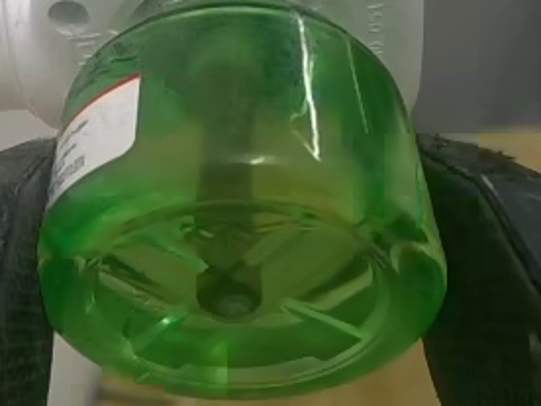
Tell me the width of the green liquid bottle in the real world. Tell me briefly.
The green liquid bottle measures 38 millimeters across.

Give the depth of the green liquid bottle relative to the camera. Use a full sentence.
The distance from the camera to the green liquid bottle comes out to 70 millimeters.

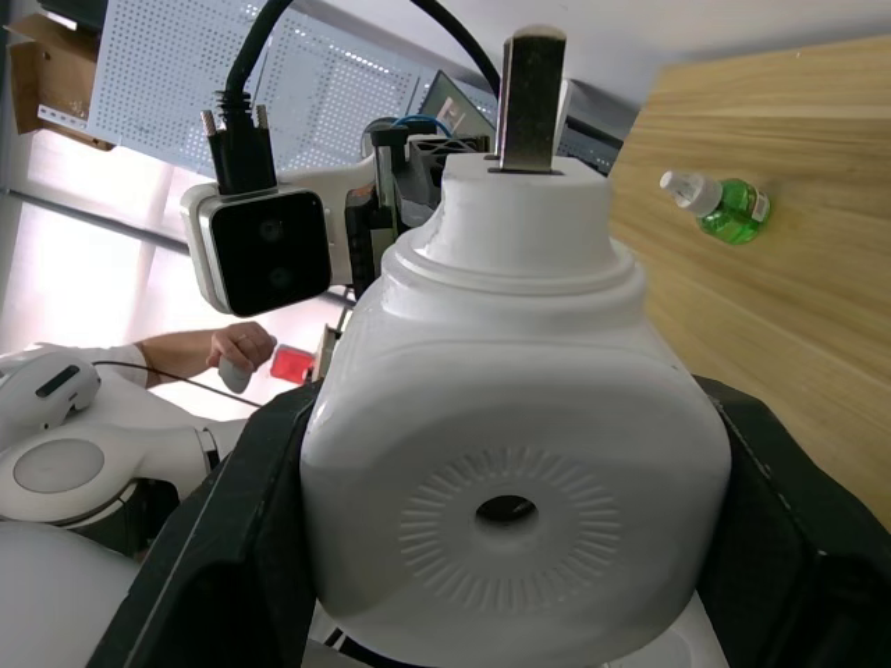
Tell me the width of the green bottle in the real world. Tell me briefly.
The green bottle measures 39 millimeters across.

Give the depth of the green bottle relative to the camera. Use a full sentence.
The distance from the camera to the green bottle comes out to 408 millimeters.

